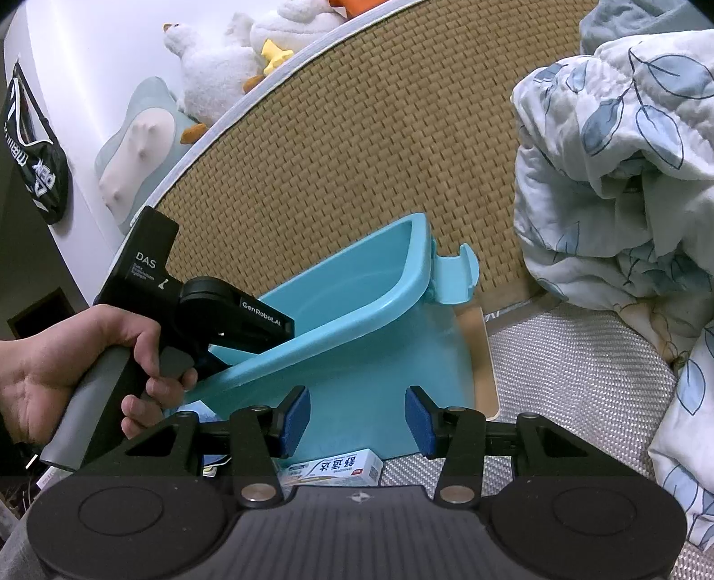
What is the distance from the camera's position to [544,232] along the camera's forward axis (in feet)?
0.897

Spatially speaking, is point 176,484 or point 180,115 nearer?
point 176,484

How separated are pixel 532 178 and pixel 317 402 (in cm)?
26.9

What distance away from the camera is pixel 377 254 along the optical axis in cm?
34.9

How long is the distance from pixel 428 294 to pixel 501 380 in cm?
13.9

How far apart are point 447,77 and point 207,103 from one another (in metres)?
0.413

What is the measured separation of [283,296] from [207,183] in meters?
0.249

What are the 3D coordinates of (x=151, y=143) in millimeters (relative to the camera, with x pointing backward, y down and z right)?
(-526, -298, -400)

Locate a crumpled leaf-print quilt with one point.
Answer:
[626,155]

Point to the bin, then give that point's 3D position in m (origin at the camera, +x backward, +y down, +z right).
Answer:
(356,330), at (-0.189, 0.023, 0.000)

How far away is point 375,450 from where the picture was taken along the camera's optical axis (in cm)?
26.9

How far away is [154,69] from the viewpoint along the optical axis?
0.557 meters

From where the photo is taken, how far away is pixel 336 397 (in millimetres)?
240

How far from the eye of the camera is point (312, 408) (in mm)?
252

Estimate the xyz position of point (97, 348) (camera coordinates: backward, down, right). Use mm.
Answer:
(-151, 31, -151)

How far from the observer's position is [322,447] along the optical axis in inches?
11.07

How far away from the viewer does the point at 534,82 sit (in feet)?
0.680

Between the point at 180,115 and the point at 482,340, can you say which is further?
the point at 180,115

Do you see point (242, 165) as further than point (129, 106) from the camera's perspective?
No
